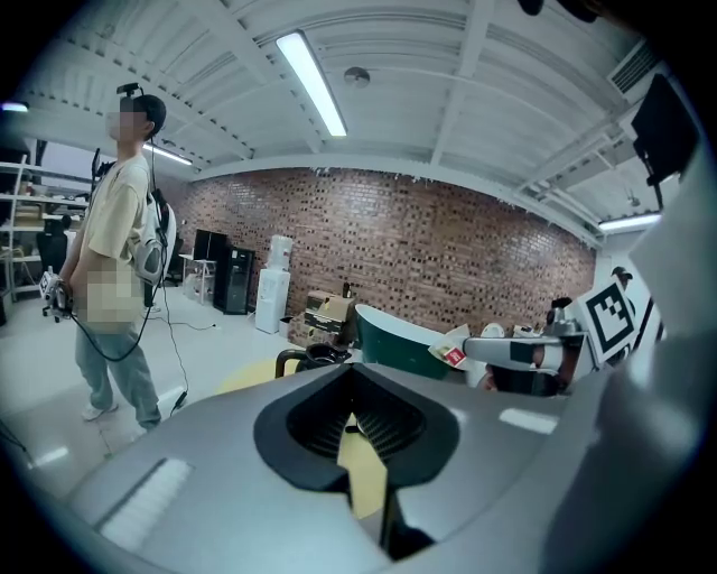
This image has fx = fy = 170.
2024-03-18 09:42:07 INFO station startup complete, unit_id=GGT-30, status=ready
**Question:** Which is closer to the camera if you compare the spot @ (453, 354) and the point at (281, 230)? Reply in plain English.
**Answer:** The spot @ (453, 354), it seems.

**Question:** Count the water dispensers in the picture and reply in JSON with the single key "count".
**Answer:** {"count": 1}

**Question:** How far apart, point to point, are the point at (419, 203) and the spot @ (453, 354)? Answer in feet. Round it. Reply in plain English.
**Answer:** 7 feet

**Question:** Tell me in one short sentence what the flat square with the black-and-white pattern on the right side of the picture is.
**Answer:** It is a printed fiducial marker.

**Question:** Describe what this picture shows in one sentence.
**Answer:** A fisheye view of a workshop-like room with a brick wall, a person standing on the left wearing a backpack and head-mounted gear, and a robot arm on the right.

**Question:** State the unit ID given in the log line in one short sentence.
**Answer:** The unit ID is GGT-30.

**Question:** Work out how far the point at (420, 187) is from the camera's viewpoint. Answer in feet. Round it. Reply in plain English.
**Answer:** It's 6 feet away.

